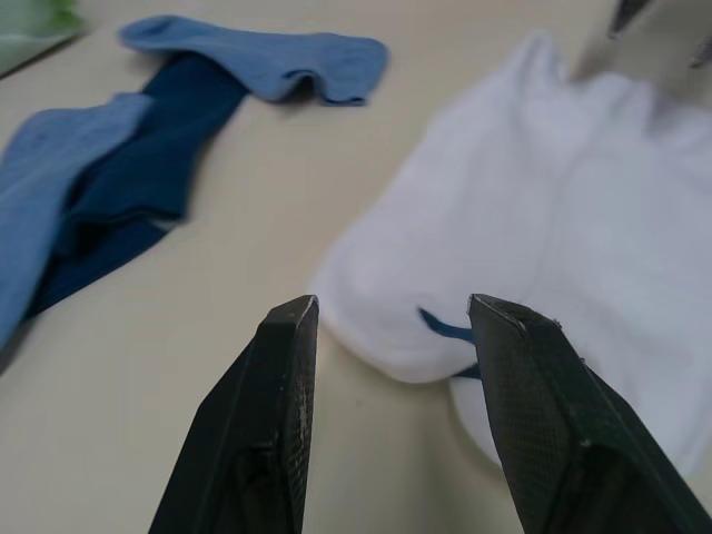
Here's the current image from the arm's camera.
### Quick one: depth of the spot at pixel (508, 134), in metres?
0.227 m

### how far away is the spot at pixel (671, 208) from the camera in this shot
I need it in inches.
7.1 in

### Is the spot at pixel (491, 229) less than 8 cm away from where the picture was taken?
no

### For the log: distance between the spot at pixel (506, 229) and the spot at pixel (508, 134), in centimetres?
7.0 cm

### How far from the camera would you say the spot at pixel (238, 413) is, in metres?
0.060 m

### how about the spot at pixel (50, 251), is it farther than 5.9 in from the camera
yes

